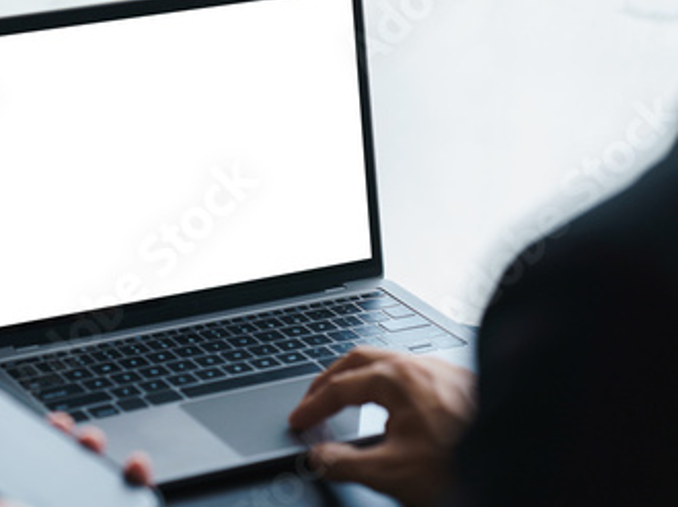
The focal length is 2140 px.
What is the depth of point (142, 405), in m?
1.19
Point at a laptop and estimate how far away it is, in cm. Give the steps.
Position in the image: (175, 216)
Edges: (48, 15), (315, 438)
Apparent size = sqrt((315 - 48)**2 + (438 - 15)**2) = 500 px
Actual size ~ 30.1 cm
Depth = focal length * actual size / apparent size = 2140 * 30.1 / 500 = 128.8 cm
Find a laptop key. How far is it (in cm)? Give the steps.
Position in the image: (251, 380)
Edges: (179, 391), (319, 368)
Apparent size = sqrt((319 - 179)**2 + (391 - 368)**2) = 142 px
Actual size ~ 8.0 cm
Depth = focal length * actual size / apparent size = 2140 * 8.0 / 142 = 120.6 cm
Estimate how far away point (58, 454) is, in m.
1.06
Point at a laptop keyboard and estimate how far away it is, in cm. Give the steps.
Position in the image: (220, 356)
Edges: (27, 388), (459, 339)
Apparent size = sqrt((459 - 27)**2 + (388 - 339)**2) = 435 px
Actual size ~ 25.3 cm
Depth = focal length * actual size / apparent size = 2140 * 25.3 / 435 = 124.5 cm
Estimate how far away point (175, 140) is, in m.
1.31
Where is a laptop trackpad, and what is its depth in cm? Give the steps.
Position in the image: (264, 417)
Edges: (181, 407), (358, 419)
Apparent size = sqrt((358 - 181)**2 + (419 - 407)**2) = 177 px
Actual size ~ 9.8 cm
Depth = focal length * actual size / apparent size = 2140 * 9.8 / 177 = 118.5 cm
